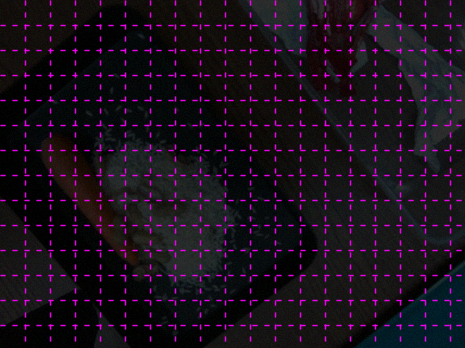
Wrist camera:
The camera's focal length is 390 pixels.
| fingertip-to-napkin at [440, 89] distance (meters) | 0.294 |
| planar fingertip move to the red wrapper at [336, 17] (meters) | right 0.043, up 0.048 |
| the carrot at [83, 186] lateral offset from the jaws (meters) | left 0.176 |
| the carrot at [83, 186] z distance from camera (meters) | 0.342 |
